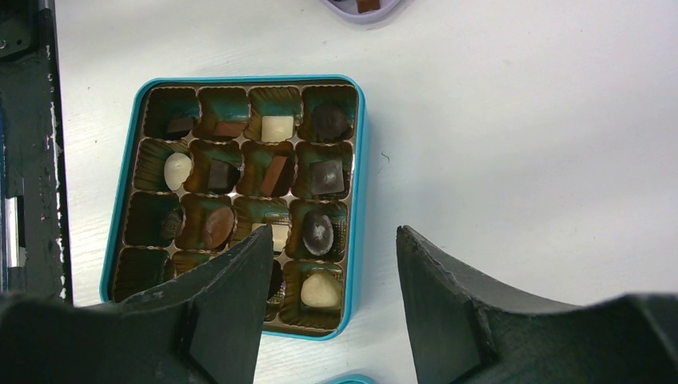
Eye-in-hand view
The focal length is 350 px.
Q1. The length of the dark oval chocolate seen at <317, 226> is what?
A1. 0.034 m end to end.

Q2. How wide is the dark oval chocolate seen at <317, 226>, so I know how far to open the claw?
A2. I'd put it at 0.023 m.

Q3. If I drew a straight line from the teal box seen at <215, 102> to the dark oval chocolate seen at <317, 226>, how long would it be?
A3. Around 0.134 m, point to point.

